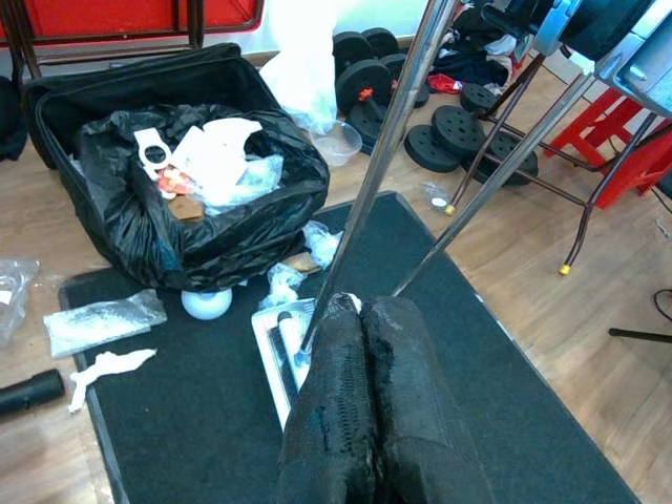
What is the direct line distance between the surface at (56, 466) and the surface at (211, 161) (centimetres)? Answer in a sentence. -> The vector from the surface at (56, 466) to the surface at (211, 161) has a length of 59.6 centimetres.
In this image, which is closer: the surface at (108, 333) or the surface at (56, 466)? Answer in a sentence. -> In the comparison between the surface at (108, 333) and the surface at (56, 466), the closer to the camera is the surface at (56, 466).
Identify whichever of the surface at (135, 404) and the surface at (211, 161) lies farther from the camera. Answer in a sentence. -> Looking at the surface at (135, 404) and the surface at (211, 161), the one further back is the surface at (211, 161).
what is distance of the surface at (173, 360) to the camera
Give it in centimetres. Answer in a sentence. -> In camera coordinates, the surface at (173, 360) has a depth of 79.8 centimetres.
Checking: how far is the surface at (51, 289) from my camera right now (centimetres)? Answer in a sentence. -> In this image, the depth of the surface at (51, 289) is roughly 80.7 centimetres.
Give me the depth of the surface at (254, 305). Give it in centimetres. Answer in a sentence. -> The image puts the surface at (254, 305) at a depth of 91.7 centimetres.
